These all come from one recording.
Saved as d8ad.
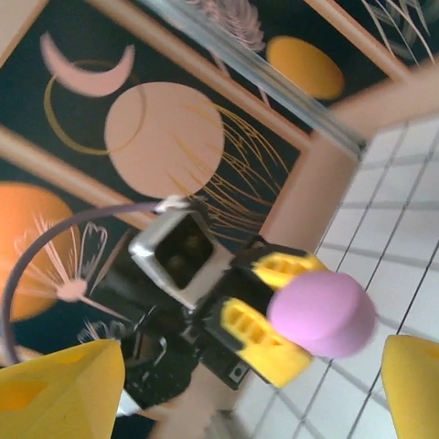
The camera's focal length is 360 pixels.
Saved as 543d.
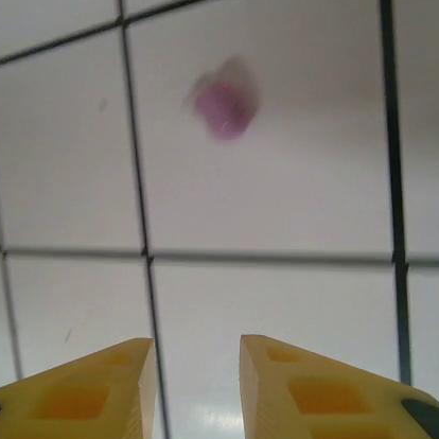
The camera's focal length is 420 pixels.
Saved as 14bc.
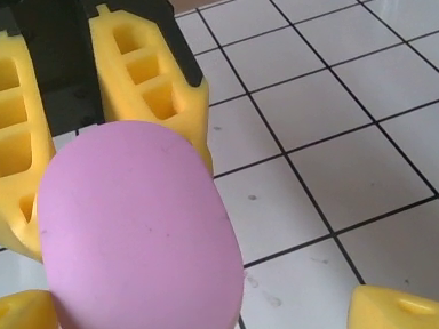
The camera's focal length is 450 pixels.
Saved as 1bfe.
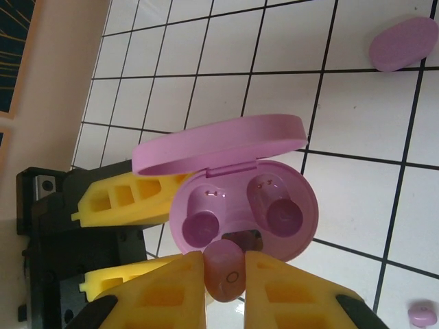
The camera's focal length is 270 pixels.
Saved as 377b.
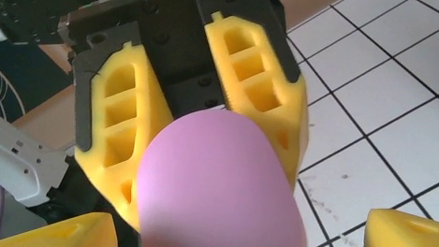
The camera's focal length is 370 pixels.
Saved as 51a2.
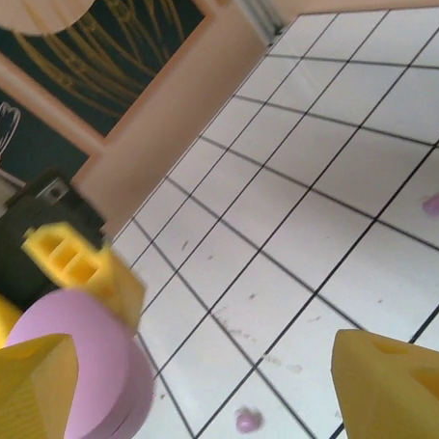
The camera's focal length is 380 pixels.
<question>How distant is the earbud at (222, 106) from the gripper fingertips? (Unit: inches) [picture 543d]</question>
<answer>3.4 inches</answer>
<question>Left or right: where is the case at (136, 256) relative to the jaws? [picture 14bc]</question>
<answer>left</answer>
